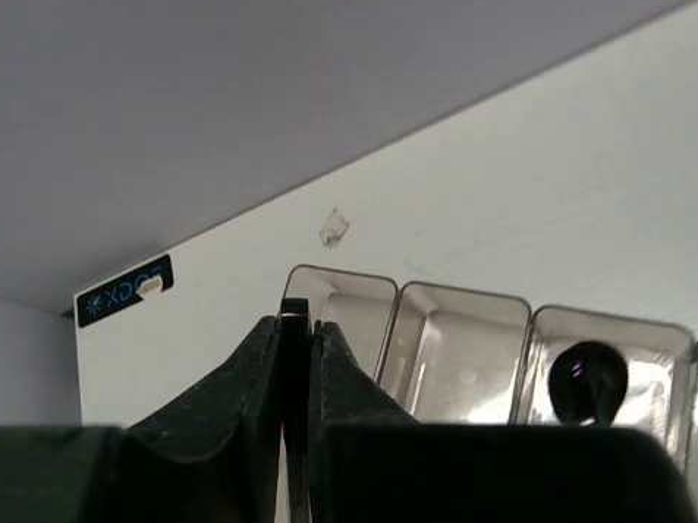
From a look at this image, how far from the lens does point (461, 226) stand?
419 millimetres

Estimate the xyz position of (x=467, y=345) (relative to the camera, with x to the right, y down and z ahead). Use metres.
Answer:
(0.078, 0.056, 0.388)

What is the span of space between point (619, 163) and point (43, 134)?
37.9cm

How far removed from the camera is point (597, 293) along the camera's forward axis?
1.216 feet

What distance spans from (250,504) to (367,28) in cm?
33.5

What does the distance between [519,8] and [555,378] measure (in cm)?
23.6

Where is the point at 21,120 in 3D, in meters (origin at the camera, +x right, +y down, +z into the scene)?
(-0.204, -0.088, 0.347)

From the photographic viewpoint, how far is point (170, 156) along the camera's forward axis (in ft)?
1.347

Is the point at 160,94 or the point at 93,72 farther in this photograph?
the point at 160,94

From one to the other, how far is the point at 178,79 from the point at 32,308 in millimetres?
314

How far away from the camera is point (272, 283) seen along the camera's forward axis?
0.461 m

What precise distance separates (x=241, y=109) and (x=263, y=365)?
1.027ft

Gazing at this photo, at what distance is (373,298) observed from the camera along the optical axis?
42.4 centimetres

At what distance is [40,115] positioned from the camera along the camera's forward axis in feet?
1.140

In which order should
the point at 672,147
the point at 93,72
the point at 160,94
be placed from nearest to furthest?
the point at 93,72
the point at 160,94
the point at 672,147

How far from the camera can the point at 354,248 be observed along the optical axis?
17.54 inches

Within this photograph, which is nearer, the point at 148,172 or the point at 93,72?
the point at 93,72

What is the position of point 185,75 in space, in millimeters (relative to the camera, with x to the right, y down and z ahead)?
(-101, -115, 352)

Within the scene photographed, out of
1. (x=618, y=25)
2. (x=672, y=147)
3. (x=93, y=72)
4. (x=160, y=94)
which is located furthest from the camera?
(x=618, y=25)

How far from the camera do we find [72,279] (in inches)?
20.26

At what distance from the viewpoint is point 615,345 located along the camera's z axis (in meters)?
0.349

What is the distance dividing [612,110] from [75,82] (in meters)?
0.353
